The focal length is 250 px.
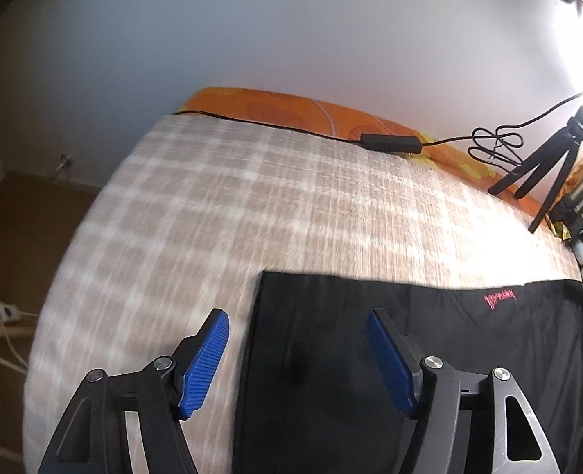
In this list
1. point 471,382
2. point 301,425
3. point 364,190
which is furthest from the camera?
point 364,190

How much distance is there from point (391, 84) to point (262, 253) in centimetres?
23.1

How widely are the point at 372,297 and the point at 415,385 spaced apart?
8.9 centimetres

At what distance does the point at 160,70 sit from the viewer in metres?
0.254

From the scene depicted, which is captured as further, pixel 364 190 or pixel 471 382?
pixel 364 190

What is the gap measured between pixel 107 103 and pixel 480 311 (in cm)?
56.9

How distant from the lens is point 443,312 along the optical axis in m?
0.148

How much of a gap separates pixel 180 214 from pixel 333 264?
0.109 meters

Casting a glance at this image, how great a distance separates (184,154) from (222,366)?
16.7 centimetres

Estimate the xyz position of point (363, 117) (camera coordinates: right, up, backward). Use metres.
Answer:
(0.083, 0.140, -0.263)

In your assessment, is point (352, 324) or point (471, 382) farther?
point (352, 324)

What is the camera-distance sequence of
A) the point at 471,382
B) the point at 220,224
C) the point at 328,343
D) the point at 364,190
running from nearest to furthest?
the point at 471,382 < the point at 328,343 < the point at 220,224 < the point at 364,190

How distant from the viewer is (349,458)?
93mm

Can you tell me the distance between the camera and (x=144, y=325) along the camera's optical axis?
0.395ft

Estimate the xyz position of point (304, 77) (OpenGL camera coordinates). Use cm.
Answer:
(1.4, 18.2, -24.6)

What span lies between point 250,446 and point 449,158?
1.109 ft

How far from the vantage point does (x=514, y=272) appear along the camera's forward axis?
186 mm

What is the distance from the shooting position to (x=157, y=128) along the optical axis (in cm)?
21.3

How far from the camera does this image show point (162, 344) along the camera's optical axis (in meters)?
0.117

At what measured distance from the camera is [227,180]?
18.3cm

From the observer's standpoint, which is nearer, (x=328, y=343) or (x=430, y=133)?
(x=328, y=343)

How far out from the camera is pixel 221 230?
16.0cm

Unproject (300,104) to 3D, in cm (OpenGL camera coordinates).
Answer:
(0.9, 15.1, -26.0)
